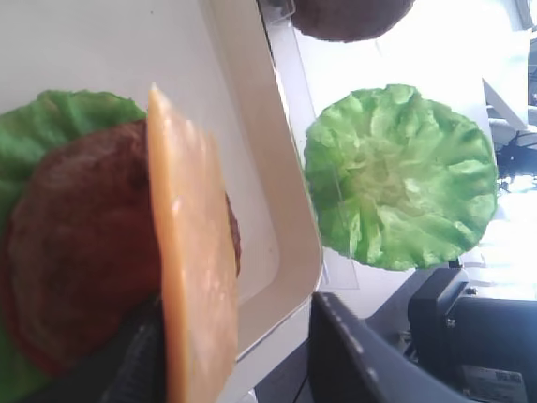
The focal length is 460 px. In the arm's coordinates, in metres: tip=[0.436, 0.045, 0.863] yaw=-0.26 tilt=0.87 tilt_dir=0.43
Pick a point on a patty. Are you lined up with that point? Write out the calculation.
Patty: at (80, 272)
Spot straight below the gripper: (87, 295)
Error right in the image ≈ -0.024 m
Error up in the image ≈ 0.010 m
Image right, in the arm's axes = (cos(yaw), sin(yaw)) = (cos(-0.26), sin(-0.26)) = (0.966, -0.257)
Image up, in the arm's axes = (-sin(yaw), cos(yaw)) = (0.257, 0.966)
Move = error right * image right + error up * image up = -0.024 * (0.966, -0.257) + 0.010 * (0.257, 0.966) = (-0.021, 0.016) m
Goal = tip + move = (0.436, 0.045) + (-0.021, 0.016) = (0.415, 0.061) m
Distance to move = sqrt((-0.021)^2 + 0.016^2) = 0.026 m
Lined up (within 0.02 m)? 0.026 >= 0.02, so no
